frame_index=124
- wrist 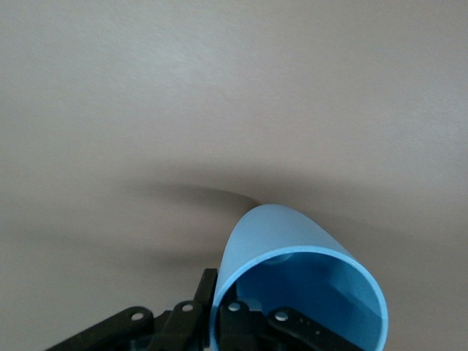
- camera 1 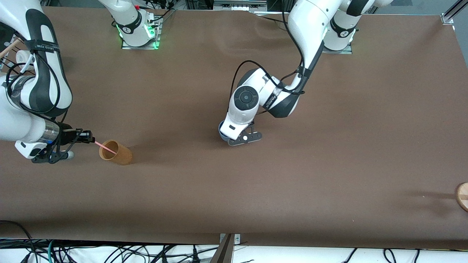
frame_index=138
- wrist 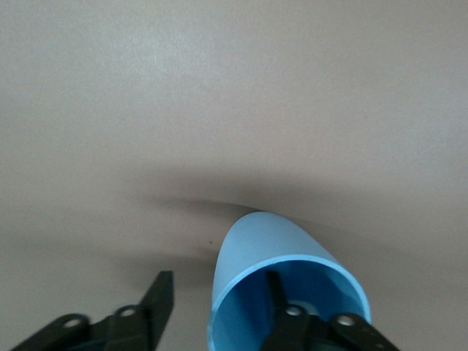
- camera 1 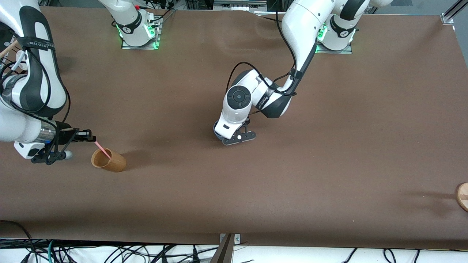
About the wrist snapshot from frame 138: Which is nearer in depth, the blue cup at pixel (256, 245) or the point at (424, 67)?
blue cup at pixel (256, 245)

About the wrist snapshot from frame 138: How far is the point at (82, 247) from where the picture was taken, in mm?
225

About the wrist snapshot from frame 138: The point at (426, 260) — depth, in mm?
251

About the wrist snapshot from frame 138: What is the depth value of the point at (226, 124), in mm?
210

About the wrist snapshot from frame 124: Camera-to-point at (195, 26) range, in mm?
206

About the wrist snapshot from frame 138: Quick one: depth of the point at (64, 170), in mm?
210

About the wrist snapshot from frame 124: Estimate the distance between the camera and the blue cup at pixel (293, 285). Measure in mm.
204

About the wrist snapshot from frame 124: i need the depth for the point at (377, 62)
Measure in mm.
219

